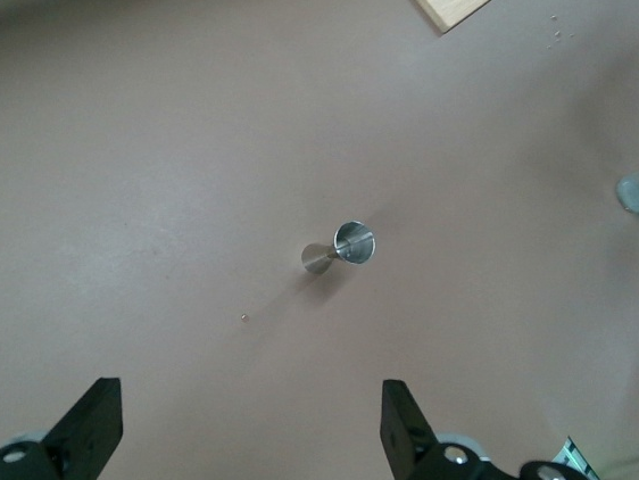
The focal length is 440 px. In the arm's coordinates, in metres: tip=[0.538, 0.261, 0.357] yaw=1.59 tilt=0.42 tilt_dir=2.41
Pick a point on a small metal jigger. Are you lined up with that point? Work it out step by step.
Small metal jigger: at (354, 243)
Spot straight below the gripper: (183, 340)
Offset right in the picture ≈ 0.176 m
Offset up in the picture ≈ 0.103 m
Picture right, in the arm's axes = (cos(yaw), sin(yaw)) = (cos(1.59), sin(1.59)) = (-0.019, 1.000)
Picture up, in the arm's axes = (-sin(yaw), cos(yaw)) = (-1.000, -0.019)
Move = offset right * picture right + offset up * picture up = 0.176 * (-0.019, 1.000) + 0.103 * (-1.000, -0.019) = (-0.106, 0.174) m
Target = tip + move = (0.538, 0.261) + (-0.106, 0.174) = (0.432, 0.435) m
Length of the move = sqrt((-0.106)^2 + 0.174^2) = 0.204 m
Lined up (within 0.02 m)? 0.204 >= 0.02, so no
